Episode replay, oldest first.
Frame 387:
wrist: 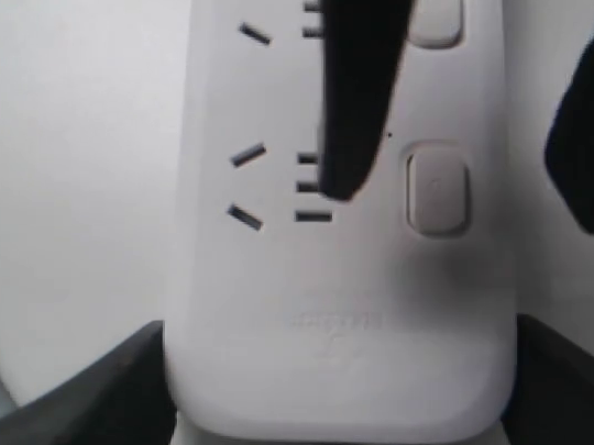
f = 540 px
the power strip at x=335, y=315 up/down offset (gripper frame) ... 2.1 cm up
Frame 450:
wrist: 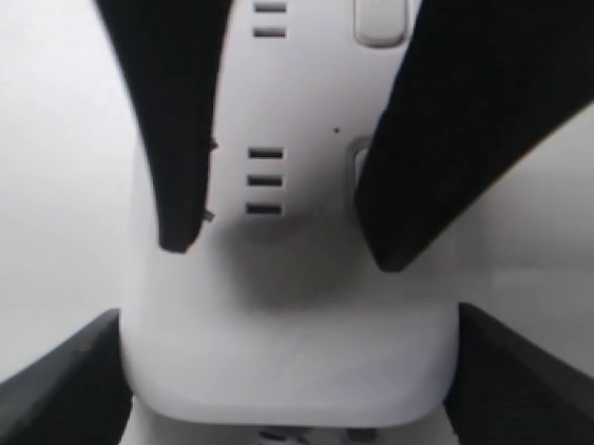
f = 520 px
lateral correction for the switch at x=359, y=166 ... right
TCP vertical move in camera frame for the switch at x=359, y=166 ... up
